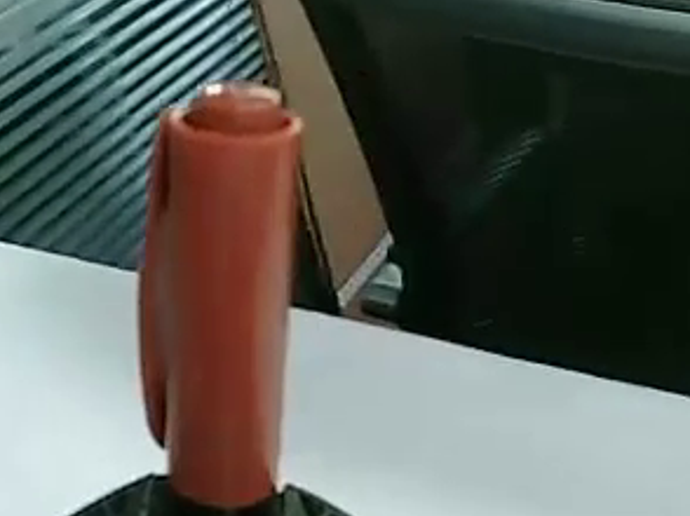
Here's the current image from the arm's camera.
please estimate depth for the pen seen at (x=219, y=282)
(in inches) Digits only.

4.5

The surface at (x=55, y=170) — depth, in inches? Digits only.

39.0

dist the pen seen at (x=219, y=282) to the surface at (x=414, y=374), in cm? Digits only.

39.4

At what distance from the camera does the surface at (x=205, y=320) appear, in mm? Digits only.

116

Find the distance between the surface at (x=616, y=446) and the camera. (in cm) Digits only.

45.6

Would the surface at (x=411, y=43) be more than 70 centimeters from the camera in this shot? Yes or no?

no

